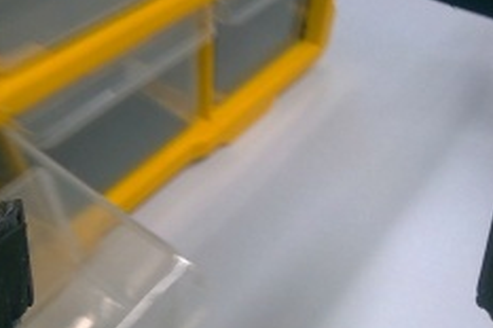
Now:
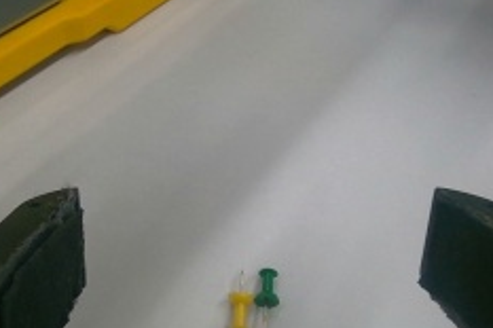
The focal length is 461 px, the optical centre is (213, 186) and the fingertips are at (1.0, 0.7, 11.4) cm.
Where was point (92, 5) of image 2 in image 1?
[212, 129]
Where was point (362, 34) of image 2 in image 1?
[433, 138]
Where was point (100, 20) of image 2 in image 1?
[218, 139]
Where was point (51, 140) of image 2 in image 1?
[185, 244]
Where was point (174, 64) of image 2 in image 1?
[276, 173]
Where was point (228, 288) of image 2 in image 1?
out of view
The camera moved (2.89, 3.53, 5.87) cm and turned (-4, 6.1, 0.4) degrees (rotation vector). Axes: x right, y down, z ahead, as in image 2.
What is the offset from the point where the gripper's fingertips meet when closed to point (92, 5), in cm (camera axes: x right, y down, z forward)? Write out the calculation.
Same point in image 1: (212, 129)
Lens distortion: small
With the camera's turn undone = (212, 129) rotated by (4, -6.1, -0.4) degrees = (162, 96)
Shift in y = 96 − 5 = 91 px
Pixels from centre = 96 − 186 = -90 px
Depth = (focal length × move down − pixels from centre × move ahead) ÷ shift = (461 × 3.53 − (-90) × 5.87) ÷ 91 = (1627.33 − (-528.3)) ÷ 91 = 2155.63 ÷ 91 = 23.7 cm
Right of the camera = (x − centre x) × depth ÷ focal length = (92 − 213) × 23.7 ÷ 461 = -6.2 cm
Down from the camera = (y − centre y) × depth ÷ focal length = (5 − 186) × 23.7 ÷ 461 = -9.3 cm
Offset = (right, down, depth) − fingertips = (-6.2, -9.3, 23.7) − (1.0, 0.7, 11.4) = (-7.2, -10.0, 12.3) cm
Between the fingers? no
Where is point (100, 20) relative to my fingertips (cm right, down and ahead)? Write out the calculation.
Same point in image 1: (218, 139)
Lens distortion: small
With the camera's turn undone = (218, 139) rotated by (4, -6.1, -0.4) degrees = (168, 106)
Shift in y = 106 − 20 = 86 px
Pixels from centre = 106 − 186 = -80 px
Depth = (focal length × move down − pixels from centre × move ahead) ÷ shift = (461 × 3.53 − (-80) × 5.87) ÷ 86 = (1627.33 − (-469.6)) ÷ 86 = 2096.93 ÷ 86 = 24.4 cm
Right of the camera = (x − centre x) × depth ÷ focal length = (100 − 213) × 24.4 ÷ 461 = -6.0 cm
Down from the camera = (y − centre y) × depth ÷ focal length = (20 − 186) × 24.4 ÷ 461 = -8.8 cm
Offset = (right, down, depth) − fingertips = (-6.0, -8.8, 24.4) − (1.0, 0.7, 11.4) = (-7.0, -9.5, 13.0) cm
Between the fingers? no
